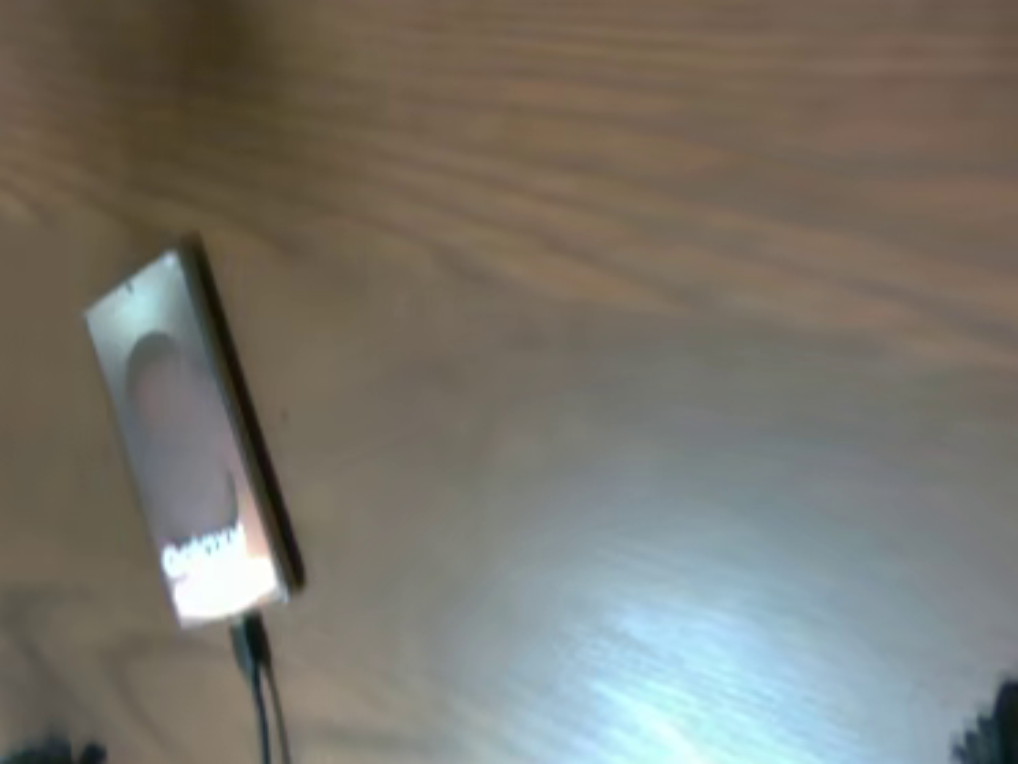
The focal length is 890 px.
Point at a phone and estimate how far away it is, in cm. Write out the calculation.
Location: (160, 332)
Endpoints: (140, 273), (245, 616)
Apparent span = √((245 - 140)² + (616 - 273)²) = 359 px
Actual span ≈ 16.3 cm
Depth = focal length · actual span / apparent span = 890 · 16.3 / 359 = 40.4 cm
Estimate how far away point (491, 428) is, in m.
0.338
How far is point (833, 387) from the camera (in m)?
0.279
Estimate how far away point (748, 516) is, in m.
0.296
